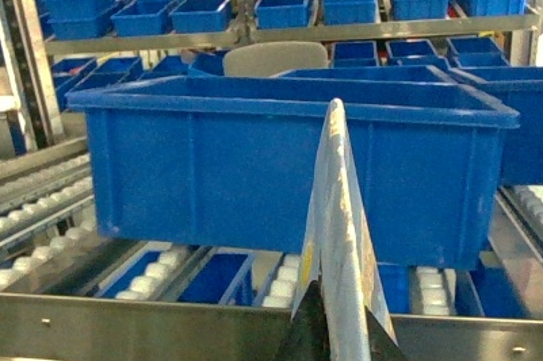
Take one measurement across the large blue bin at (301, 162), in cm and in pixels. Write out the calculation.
True size ≈ 44.0 cm
Endpoints: (89, 143), (495, 180)
Size in the image = √((495 − 89)² + (180 − 143)²) = 408 px
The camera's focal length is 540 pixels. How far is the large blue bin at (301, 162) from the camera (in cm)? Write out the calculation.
Depth = focal length × true size ÷ size in the image = 540 × 44.0 ÷ 408 = 58.2 cm
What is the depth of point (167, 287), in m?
0.600
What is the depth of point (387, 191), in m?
0.565
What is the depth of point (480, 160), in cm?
53.7
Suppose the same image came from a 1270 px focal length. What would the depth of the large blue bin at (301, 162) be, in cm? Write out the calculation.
Depth = focal length × true size ÷ size in the image = 1270 × 44.0 ÷ 408 = 137.0 cm
